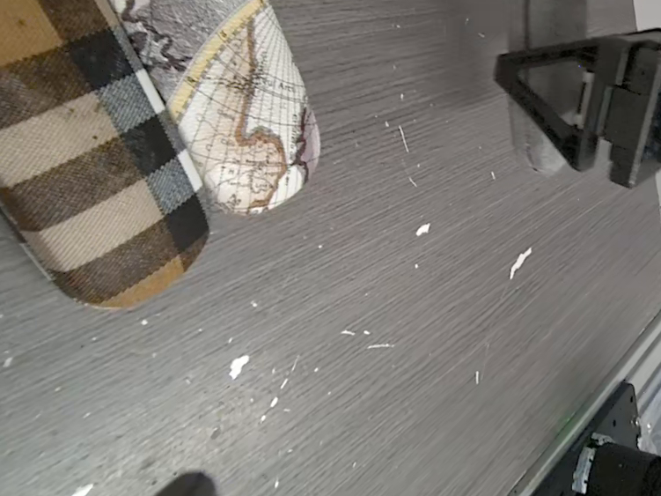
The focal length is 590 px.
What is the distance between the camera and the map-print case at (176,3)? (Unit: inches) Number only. 9.5
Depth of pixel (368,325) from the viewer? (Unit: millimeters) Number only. 363
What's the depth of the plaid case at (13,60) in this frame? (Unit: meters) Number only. 0.211
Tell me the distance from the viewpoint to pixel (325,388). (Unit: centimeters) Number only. 34.7
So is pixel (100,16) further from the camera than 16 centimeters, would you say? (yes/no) yes
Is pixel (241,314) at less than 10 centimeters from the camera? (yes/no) no
